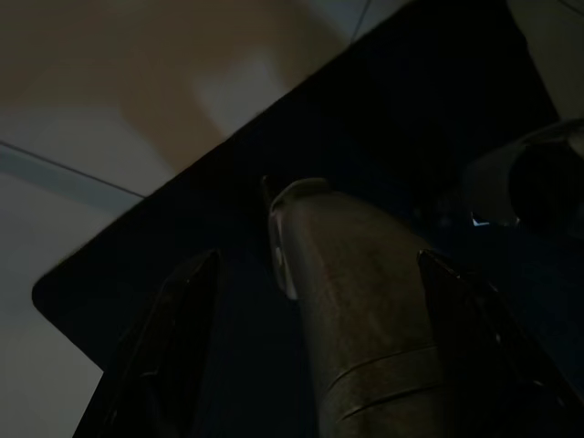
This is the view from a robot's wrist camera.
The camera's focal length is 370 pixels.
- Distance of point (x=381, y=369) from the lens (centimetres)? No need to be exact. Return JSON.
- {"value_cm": 10}
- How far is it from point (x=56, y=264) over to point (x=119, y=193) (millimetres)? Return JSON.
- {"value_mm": 150}
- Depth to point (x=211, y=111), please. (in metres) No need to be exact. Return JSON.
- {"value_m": 0.58}
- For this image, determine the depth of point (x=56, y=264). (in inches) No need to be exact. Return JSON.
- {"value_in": 23}
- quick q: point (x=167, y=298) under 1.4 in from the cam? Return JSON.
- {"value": false}
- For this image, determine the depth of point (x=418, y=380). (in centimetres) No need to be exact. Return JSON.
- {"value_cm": 10}
